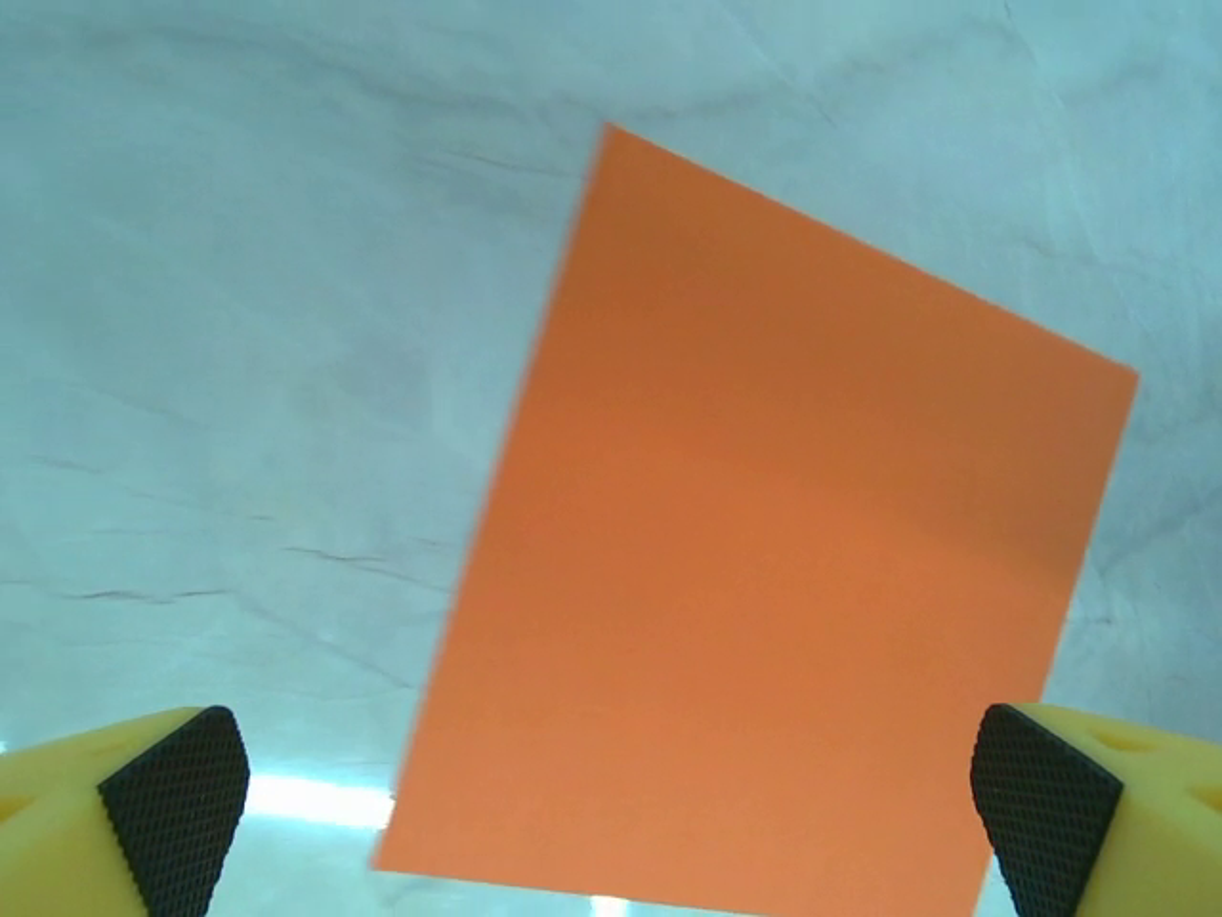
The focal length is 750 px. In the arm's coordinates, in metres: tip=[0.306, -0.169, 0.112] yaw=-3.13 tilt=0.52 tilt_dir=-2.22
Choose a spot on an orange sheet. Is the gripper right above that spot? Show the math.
Orange sheet: pixel (799, 482)
Going straight down, the gripper lands at: (474, 587)
Gap right in the image ≈ 0.089 m
Gap up in the image ≈ 0.023 m
Image right, in the arm's axes = (cos(yaw), sin(yaw)) = (cos(-3.13), sin(-3.13)) = (-1.000, -0.012)
Image up, in the arm's axes = (-sin(yaw), cos(yaw)) = (0.012, -1.000)
Move = gap right × image right + gap up × image up = 0.089 × (-1.000, -0.012) + 0.023 × (0.012, -1.000) = (-0.089, -0.024) m
Target = tip + move = (0.306, -0.169) + (-0.089, -0.024) = (0.217, -0.193) m
Distance to move = √((-0.089)² + (-0.024)²) = 0.092 m
Lined up (within 0.02 m)? 0.092 ≥ 0.02, so no
